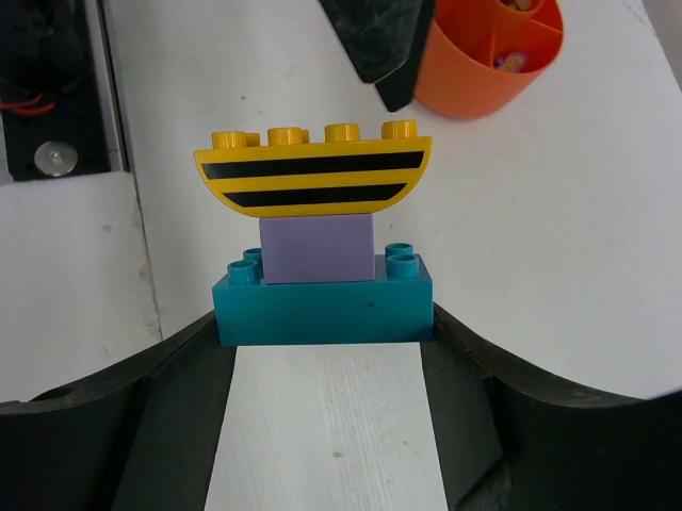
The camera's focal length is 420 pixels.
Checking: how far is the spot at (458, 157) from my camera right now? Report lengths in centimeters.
44
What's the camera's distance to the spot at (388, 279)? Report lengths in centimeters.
12
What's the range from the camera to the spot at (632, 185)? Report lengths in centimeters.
50
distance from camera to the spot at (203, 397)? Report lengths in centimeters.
11
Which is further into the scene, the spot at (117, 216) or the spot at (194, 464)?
spot at (117, 216)
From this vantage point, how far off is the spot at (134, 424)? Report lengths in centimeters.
8
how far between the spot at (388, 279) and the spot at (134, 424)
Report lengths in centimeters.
7
